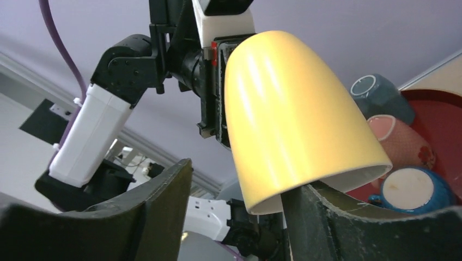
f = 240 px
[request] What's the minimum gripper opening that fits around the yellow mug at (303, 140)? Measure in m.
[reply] 0.069 m
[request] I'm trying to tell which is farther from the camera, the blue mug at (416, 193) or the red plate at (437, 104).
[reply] The red plate
